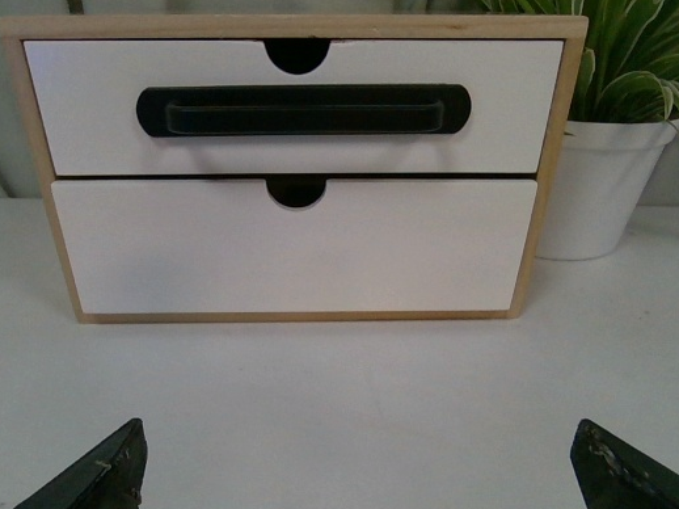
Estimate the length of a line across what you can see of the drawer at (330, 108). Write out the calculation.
Real size ≈ 31.4 cm
Endpoints: (39, 108), (549, 108)
Size in pixels = 549 - 39 = 510 px
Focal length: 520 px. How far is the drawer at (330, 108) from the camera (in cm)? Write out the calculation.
Distance from the camera = focal length · real size / size in pixels = 520 · 31.4 / 510 = 32.0 cm
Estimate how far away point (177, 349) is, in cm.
37.6
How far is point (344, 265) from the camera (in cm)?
37.2
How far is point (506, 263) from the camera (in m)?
0.37
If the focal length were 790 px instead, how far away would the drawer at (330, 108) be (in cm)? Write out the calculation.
Distance from the camera = focal length · real size / size in pixels = 790 · 31.4 / 510 = 48.6 cm
